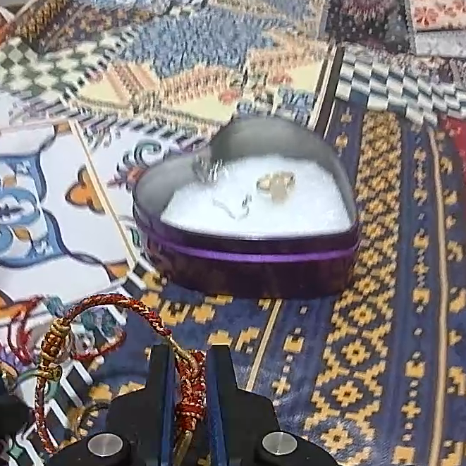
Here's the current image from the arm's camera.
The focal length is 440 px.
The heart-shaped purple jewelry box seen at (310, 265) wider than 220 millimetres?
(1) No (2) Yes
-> 1
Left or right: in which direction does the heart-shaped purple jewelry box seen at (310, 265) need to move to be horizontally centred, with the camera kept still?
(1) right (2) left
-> 2
